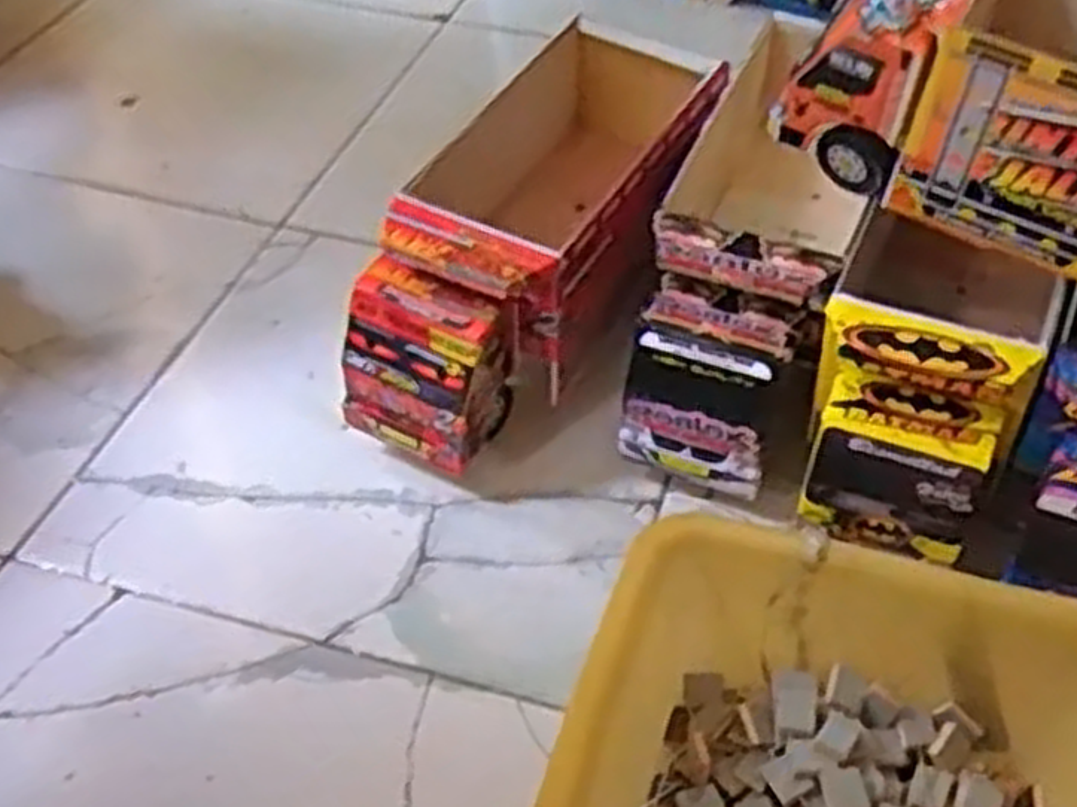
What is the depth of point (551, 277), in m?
0.780
